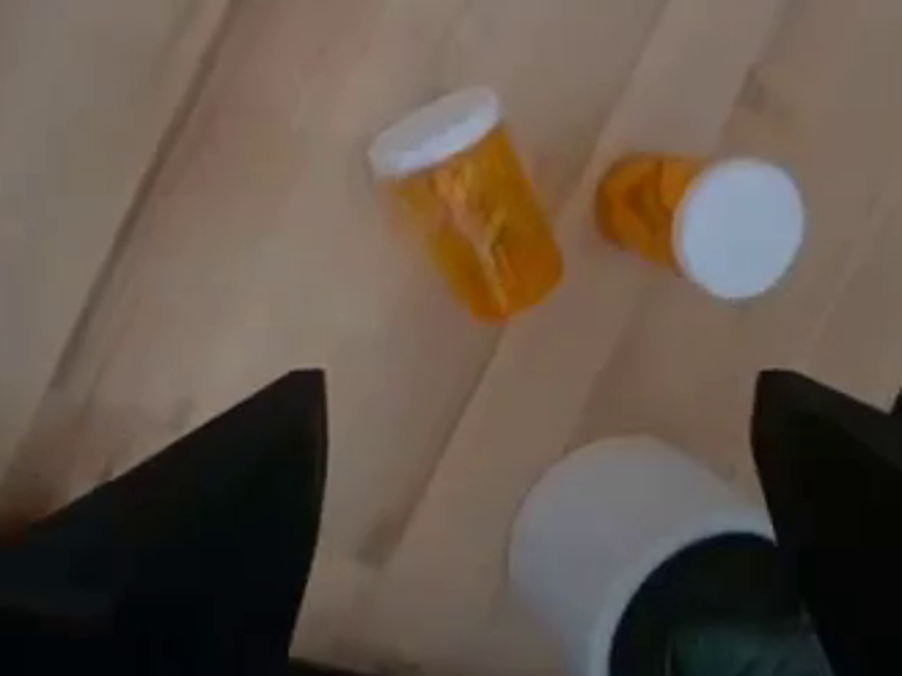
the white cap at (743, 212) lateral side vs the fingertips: Right
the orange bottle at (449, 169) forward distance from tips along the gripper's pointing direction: 17 centimetres
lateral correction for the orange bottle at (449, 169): Left
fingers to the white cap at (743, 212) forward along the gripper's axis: 17 centimetres
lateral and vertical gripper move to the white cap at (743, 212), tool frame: Right 8 centimetres, then down 3 centimetres
